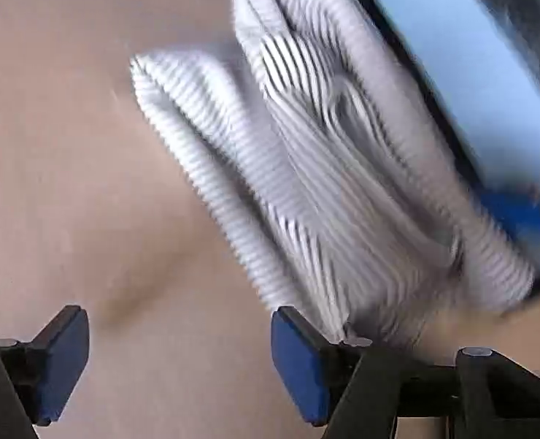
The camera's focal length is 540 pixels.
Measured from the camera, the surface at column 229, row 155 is 23 centimetres away.
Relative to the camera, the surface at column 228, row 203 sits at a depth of 22 centimetres.
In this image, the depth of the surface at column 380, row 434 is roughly 7 centimetres.
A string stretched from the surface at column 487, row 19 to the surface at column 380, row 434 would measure 47 centimetres.
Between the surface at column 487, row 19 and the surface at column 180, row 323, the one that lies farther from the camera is the surface at column 487, row 19.
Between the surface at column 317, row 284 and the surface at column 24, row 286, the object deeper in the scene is the surface at column 317, row 284.
